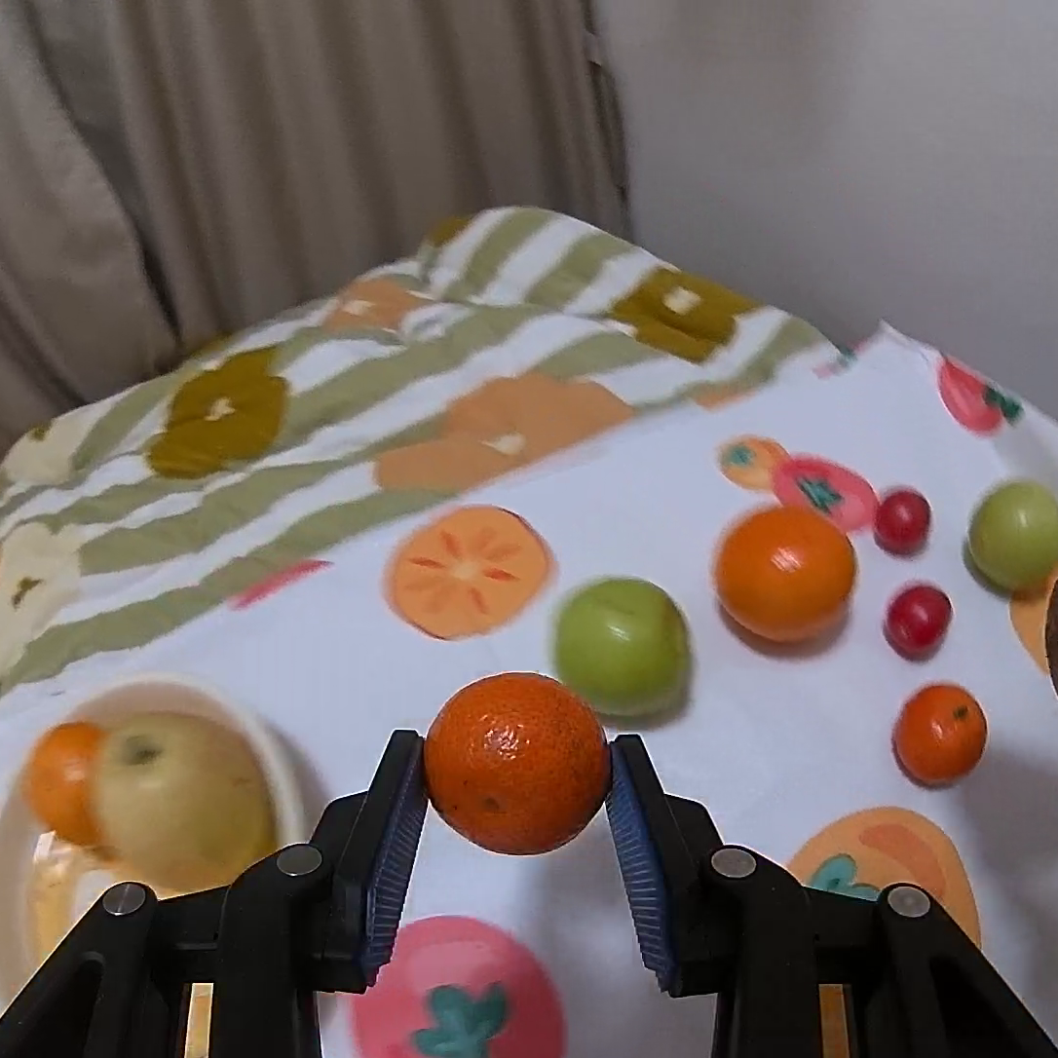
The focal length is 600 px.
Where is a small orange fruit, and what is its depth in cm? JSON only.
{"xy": [63, 795], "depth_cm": 19.2}
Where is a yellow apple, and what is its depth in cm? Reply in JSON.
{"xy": [183, 800], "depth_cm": 17.2}
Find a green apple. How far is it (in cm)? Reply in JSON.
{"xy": [619, 646], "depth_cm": 20.3}
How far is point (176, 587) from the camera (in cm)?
62.2
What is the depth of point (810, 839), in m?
0.186
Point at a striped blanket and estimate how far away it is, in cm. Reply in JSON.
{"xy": [232, 439], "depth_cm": 74.9}
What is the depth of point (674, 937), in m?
0.067
